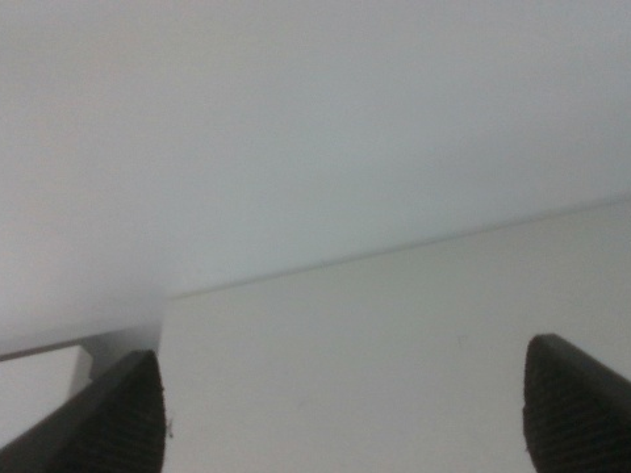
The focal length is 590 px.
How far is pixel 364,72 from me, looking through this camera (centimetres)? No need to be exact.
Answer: 51 cm
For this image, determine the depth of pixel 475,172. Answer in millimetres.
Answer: 582 mm
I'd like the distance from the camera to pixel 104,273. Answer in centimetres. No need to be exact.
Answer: 65 cm
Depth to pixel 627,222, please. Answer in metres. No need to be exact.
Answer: 0.59 m
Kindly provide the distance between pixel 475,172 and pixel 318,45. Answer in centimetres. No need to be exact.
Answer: 20 cm
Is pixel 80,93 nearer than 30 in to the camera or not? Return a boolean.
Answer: true
